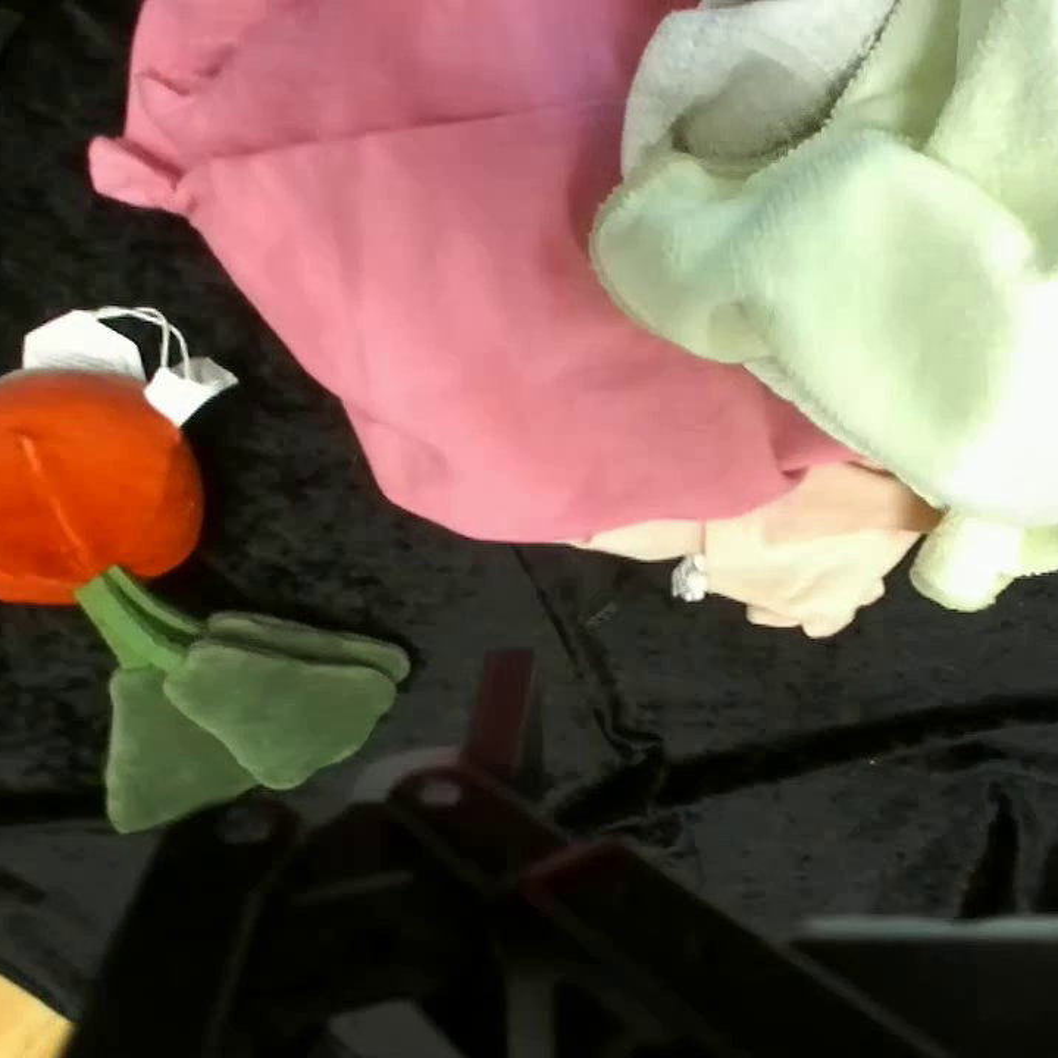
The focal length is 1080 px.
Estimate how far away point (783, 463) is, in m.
0.321
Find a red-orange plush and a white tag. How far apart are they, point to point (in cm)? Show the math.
Red-orange plush: pixel (59, 465), depth ~ 32.5 cm
White tag: pixel (177, 391), depth ~ 35.2 cm
Gap across the image ~ 3.5 cm
Depth gap = 35.2 - 32.5 = 2.7 cm
Straight-line distance = sqrt(gap across the image**2 + depth gap**2) = sqrt(3.5**2 + 2.7**2) = 4.4 cm
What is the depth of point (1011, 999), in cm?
8.7
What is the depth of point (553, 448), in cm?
32.1
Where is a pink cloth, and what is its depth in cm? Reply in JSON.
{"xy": [372, 137], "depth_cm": 28.3}
